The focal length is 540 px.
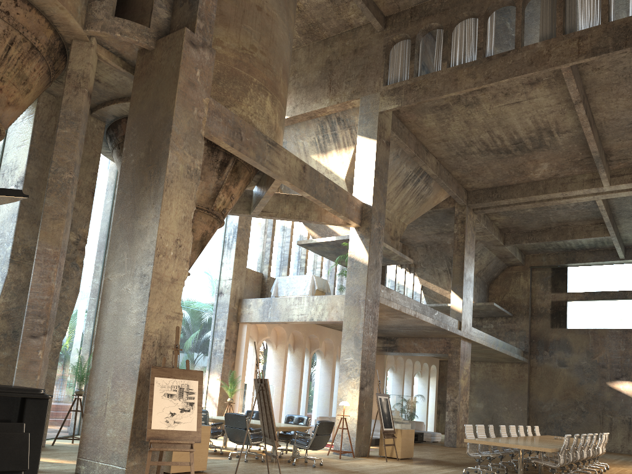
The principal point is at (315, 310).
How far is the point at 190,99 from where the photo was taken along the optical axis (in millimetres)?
7958

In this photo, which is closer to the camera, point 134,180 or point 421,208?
point 134,180

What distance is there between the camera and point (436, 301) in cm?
2746

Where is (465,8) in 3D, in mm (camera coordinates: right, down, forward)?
(3656, -7363, 13251)

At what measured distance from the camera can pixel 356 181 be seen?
1417cm

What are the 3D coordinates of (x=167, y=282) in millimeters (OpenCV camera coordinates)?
(-2063, -389, 7537)

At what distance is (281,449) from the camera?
1175cm

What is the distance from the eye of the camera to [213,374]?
623 inches

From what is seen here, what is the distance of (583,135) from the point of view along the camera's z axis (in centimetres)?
1557

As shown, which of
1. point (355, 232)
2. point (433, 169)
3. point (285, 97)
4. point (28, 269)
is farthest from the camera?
point (433, 169)

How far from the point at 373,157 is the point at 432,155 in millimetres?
4386

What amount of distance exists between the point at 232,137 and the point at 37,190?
357 cm

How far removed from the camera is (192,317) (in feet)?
189

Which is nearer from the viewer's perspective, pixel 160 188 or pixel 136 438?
pixel 136 438

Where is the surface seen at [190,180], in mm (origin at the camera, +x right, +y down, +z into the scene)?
(-1835, -1897, 7924)

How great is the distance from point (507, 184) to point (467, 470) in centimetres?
1176

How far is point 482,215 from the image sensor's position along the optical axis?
2208 centimetres

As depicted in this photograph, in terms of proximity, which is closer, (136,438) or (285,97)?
(136,438)

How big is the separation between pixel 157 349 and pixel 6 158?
5495mm

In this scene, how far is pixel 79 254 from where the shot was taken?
10.3 m

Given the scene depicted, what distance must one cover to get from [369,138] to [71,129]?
8.15 m

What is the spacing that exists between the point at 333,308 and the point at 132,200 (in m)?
7.33

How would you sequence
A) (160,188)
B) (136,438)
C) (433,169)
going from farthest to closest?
(433,169)
(160,188)
(136,438)
